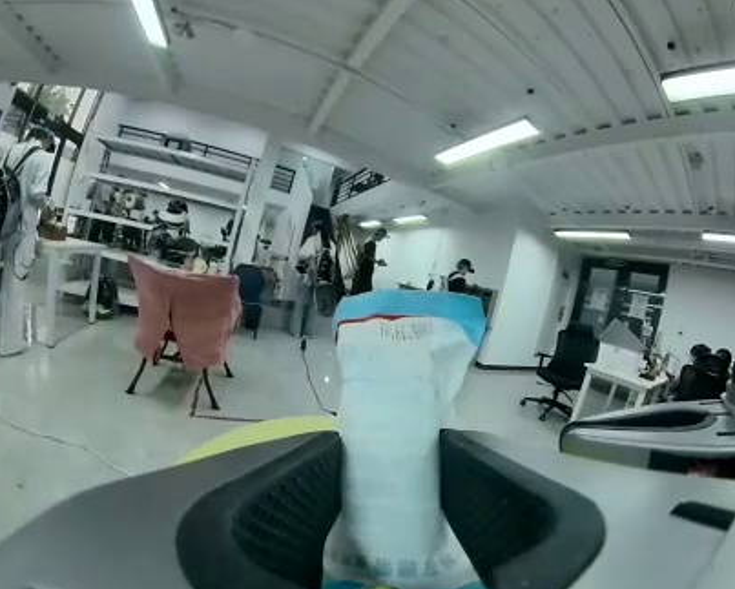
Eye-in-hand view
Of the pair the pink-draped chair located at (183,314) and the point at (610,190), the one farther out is the point at (610,190).
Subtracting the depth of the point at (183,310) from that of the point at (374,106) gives 1.45m.
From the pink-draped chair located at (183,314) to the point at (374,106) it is 2.90m.
